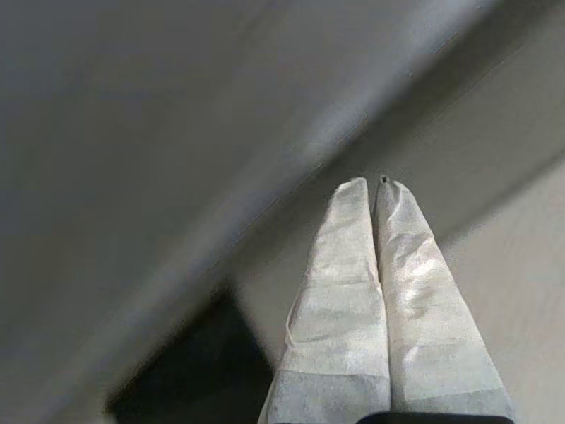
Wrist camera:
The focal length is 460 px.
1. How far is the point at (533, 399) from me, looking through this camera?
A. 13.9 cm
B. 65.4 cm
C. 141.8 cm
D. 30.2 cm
D
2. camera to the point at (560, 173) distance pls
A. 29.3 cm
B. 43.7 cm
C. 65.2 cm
A
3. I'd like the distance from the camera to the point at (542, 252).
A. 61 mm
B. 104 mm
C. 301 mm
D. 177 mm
C
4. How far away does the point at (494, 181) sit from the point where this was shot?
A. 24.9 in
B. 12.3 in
B
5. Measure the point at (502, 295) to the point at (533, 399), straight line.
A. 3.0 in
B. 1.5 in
A
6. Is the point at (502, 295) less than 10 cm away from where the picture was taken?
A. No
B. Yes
A
